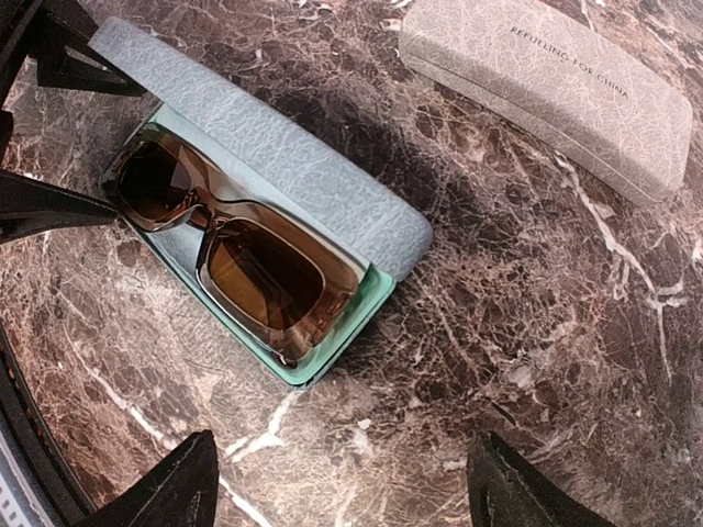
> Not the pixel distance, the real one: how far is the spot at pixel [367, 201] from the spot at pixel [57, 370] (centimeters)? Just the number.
22
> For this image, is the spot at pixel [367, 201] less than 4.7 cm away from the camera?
No.
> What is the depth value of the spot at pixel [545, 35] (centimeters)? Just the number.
14
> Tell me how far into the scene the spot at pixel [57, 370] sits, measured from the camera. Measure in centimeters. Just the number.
18
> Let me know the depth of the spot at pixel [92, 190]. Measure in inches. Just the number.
8
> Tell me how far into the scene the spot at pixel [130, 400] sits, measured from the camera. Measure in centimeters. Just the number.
17
